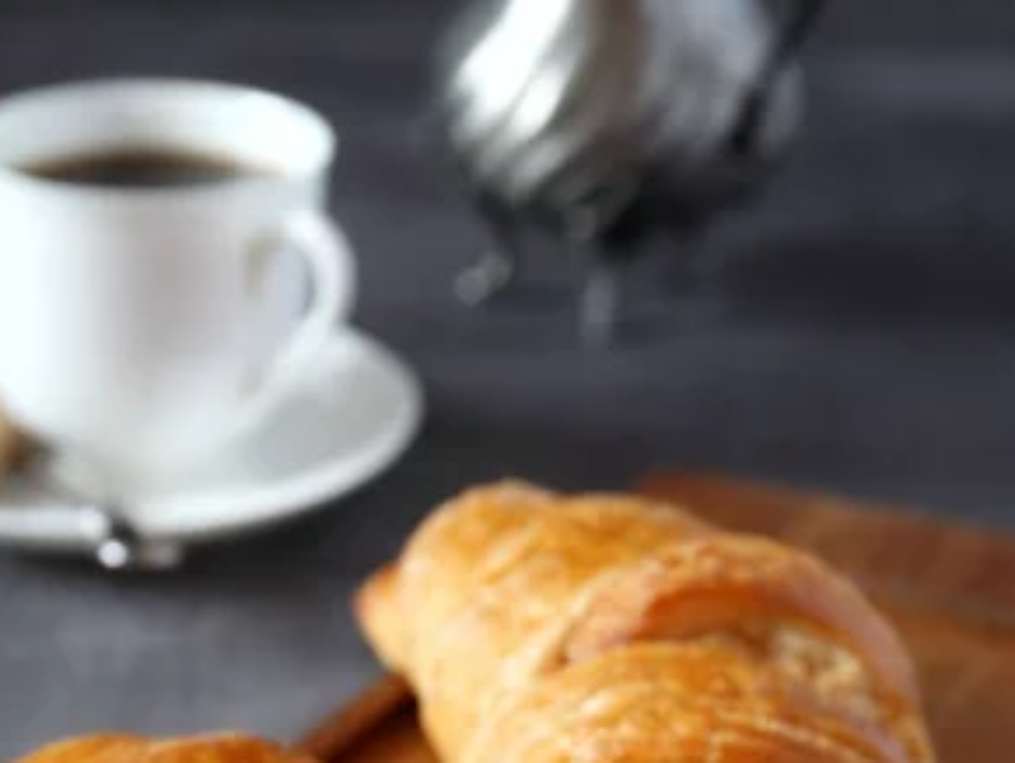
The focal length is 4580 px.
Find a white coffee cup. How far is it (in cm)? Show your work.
Pixel: (148, 271)
Edges: (106, 495), (183, 82)
Size in pixels = √((183 − 106)² + (495 − 82)²) = 420 px
Real size ≈ 9.2 cm
Depth = focal length × real size ÷ size in pixels = 4580 × 9.2 ÷ 420 = 100.3 cm
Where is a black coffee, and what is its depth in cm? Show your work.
Pixel: (141, 166)
Edges: (26, 169), (257, 169)
Size in pixels = 257 − 26 = 231 px
Real size ≈ 5.2 cm
Depth = focal length × real size ÷ size in pixels = 4580 × 5.2 ÷ 231 = 103.1 cm
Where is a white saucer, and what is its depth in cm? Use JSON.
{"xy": [43, 516], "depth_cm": 99.1}
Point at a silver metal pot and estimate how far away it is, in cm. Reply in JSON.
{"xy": [628, 5], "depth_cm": 108.4}
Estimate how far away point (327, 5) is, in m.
1.358
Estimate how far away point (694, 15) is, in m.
1.090
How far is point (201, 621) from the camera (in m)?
0.986
